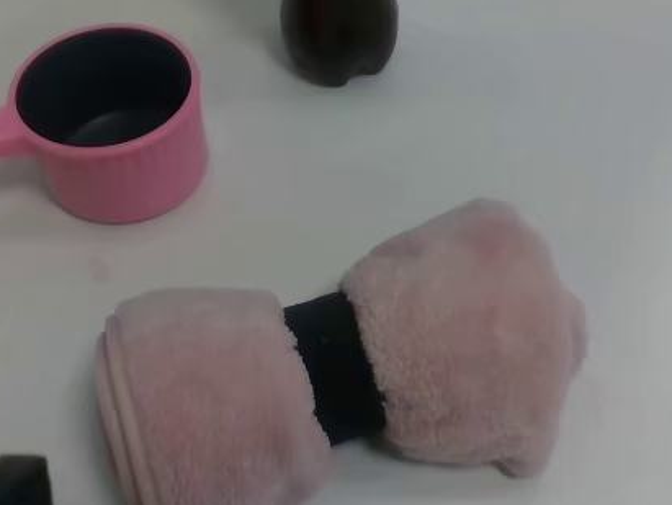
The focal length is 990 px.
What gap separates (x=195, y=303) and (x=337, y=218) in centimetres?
14.1

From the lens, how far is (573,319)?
0.382 m

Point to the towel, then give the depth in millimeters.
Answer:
(461,337), 363 millimeters

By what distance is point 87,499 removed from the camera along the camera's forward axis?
40.0 cm

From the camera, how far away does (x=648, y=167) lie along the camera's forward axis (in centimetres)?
51.6

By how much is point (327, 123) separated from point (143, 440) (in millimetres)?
245

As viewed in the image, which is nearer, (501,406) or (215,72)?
(501,406)

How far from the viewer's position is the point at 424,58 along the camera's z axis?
1.878ft

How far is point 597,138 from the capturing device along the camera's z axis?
53.0 cm

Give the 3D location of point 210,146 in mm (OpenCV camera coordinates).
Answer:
(-66, -56, 529)

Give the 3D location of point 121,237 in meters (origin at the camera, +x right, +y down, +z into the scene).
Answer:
(-0.104, -0.007, 0.489)

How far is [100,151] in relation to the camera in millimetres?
452

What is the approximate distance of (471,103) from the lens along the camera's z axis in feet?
1.798

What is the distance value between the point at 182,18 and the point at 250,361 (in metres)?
0.306

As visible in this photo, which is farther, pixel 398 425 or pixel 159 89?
pixel 159 89

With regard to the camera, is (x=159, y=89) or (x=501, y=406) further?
(x=159, y=89)

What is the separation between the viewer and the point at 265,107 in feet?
1.797

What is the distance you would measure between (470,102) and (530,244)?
0.598 ft
